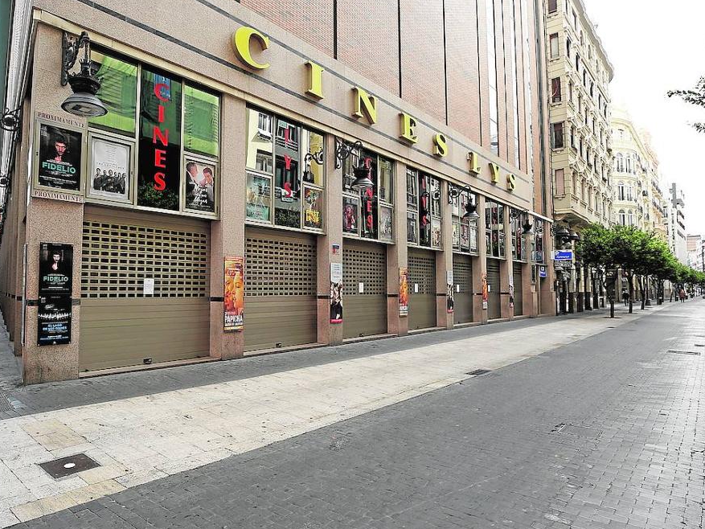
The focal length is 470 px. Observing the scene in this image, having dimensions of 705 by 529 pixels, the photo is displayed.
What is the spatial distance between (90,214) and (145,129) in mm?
2099

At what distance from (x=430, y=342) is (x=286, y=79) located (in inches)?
375

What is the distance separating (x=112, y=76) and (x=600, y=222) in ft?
155

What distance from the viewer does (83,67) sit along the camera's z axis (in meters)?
7.20

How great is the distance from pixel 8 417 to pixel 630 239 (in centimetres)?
3864

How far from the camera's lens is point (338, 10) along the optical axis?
15732mm

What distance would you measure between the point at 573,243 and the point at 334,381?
1343 inches

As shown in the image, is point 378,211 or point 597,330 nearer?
point 378,211

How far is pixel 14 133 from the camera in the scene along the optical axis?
14.1m

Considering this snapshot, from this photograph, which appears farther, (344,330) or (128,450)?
(344,330)

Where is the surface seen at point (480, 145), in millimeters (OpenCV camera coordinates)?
(6635, -6291, 25488)

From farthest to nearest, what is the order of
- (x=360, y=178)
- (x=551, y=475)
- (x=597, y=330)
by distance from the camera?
(x=597, y=330), (x=360, y=178), (x=551, y=475)

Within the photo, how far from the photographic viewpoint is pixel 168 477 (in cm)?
429

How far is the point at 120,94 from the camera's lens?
9.10 m

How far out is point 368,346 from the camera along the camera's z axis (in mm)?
14439

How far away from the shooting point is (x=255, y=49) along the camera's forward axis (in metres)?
11.8

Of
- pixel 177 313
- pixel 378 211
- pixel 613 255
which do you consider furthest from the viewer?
pixel 613 255

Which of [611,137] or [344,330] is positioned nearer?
[344,330]

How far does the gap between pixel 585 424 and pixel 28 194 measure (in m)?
9.54

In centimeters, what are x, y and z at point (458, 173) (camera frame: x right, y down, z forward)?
(490, -429, 2263)

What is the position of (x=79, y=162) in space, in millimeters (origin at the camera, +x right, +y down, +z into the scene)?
(-5079, -1893, 8316)

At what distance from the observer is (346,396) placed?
782 centimetres

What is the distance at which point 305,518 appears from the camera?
141 inches
